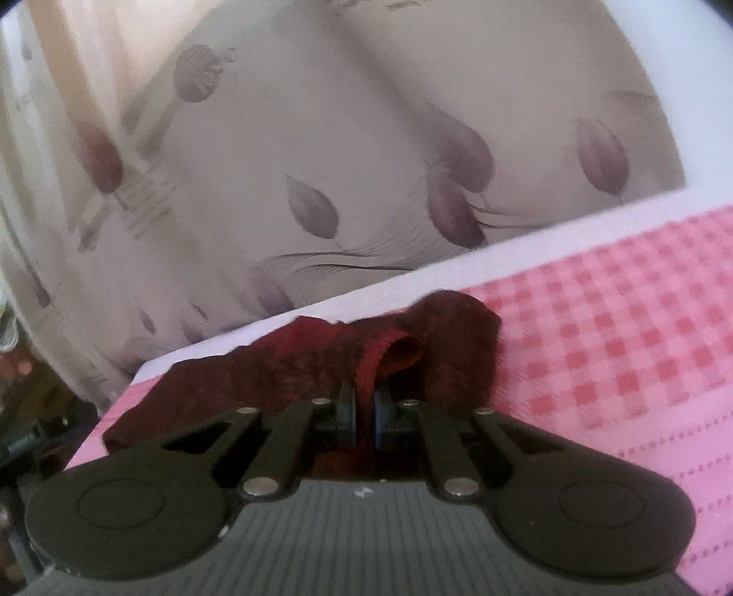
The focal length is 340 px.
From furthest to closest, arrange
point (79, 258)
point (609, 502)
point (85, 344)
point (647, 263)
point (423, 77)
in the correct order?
point (85, 344), point (79, 258), point (423, 77), point (647, 263), point (609, 502)

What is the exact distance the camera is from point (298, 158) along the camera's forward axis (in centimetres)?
34.6

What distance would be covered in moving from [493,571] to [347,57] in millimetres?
360

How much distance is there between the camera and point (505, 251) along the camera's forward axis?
0.29 m

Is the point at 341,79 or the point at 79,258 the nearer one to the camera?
the point at 341,79

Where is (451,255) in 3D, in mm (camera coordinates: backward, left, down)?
(-364, -98, -56)

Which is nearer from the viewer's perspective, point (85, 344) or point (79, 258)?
point (79, 258)

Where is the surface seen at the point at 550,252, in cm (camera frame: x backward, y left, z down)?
(-24.7, -15.4, -4.4)

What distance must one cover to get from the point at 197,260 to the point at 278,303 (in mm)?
143

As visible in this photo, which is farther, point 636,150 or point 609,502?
point 636,150

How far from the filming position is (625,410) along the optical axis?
0.12m

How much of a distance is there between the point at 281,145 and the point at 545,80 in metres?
0.28

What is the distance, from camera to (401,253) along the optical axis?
38.4cm

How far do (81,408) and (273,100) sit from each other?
3.829 ft

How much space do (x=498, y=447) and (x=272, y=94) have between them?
1.220ft

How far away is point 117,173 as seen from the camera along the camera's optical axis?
358 mm

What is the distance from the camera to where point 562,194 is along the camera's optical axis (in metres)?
0.27

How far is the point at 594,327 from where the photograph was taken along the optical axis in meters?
0.17

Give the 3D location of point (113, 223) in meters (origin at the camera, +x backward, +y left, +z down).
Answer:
(-0.477, 0.441, -0.148)

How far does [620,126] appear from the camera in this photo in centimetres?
21.8

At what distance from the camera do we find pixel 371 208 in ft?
1.19

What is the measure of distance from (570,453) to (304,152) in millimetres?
360

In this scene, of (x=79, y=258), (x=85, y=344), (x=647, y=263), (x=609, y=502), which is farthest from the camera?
(x=85, y=344)
